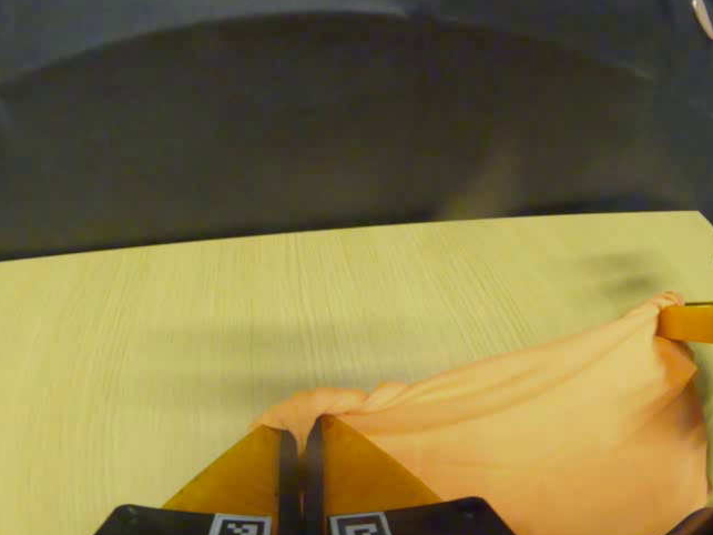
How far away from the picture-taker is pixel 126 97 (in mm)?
178

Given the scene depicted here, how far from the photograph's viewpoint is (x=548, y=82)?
232 mm

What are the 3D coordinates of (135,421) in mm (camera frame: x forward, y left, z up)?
(202, 157, -133)

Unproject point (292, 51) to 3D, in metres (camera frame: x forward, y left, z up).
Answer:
(0.187, 0.035, 0.158)

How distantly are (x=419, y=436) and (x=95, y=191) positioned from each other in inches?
12.35

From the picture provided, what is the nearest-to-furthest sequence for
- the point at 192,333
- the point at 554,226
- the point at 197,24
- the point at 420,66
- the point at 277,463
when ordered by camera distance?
the point at 277,463, the point at 197,24, the point at 420,66, the point at 192,333, the point at 554,226

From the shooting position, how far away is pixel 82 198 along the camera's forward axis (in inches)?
9.05

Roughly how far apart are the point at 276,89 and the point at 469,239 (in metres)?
0.24

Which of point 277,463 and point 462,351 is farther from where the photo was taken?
point 462,351

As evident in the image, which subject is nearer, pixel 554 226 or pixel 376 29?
pixel 376 29

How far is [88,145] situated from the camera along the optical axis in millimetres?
196

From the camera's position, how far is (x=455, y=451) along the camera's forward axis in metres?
0.18

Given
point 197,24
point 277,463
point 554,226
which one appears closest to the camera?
point 277,463

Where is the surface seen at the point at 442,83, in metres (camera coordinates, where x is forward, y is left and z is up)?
(0.225, -0.070, 0.151)

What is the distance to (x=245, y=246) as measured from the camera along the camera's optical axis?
0.32 m

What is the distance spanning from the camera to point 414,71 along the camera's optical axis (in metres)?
0.21

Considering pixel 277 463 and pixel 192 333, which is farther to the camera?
pixel 192 333

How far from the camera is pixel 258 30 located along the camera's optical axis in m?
0.17

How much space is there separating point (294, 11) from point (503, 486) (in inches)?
14.47

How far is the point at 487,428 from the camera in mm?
189

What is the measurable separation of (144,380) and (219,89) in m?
0.25

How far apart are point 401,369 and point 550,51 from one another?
318 millimetres

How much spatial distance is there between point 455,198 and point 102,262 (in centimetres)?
35.3
